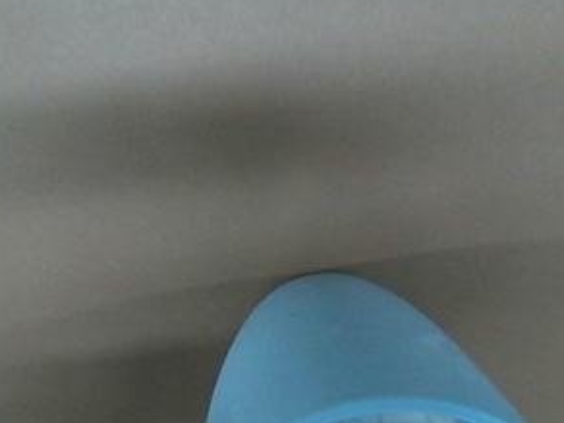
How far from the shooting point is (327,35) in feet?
0.704

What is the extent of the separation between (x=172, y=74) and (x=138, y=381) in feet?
0.322

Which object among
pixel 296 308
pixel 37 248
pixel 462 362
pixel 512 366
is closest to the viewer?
pixel 462 362

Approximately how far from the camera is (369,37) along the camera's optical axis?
0.216m

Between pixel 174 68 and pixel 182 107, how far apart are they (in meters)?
0.011

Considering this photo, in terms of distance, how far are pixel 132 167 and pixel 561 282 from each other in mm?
138

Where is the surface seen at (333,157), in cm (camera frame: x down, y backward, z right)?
(-1.6, -22.4, 1.5)

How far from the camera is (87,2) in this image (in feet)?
0.681

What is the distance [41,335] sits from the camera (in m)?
0.232

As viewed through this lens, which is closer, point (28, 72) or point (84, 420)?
point (28, 72)

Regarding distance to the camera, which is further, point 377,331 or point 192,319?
point 192,319

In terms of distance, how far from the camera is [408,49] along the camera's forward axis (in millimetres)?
217

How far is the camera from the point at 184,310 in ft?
0.763

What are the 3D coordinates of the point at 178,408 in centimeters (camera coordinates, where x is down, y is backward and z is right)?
(6.4, -24.1, -3.4)

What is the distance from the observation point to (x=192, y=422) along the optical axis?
24.3 centimetres

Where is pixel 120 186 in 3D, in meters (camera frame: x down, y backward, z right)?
(-0.007, -0.221, -0.048)

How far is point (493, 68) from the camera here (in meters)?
0.220

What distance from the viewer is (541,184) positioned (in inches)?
9.07

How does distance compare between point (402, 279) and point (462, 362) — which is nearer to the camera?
point (462, 362)

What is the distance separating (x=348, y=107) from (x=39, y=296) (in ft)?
0.363

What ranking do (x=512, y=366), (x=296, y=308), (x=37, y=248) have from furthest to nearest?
(x=512, y=366), (x=37, y=248), (x=296, y=308)
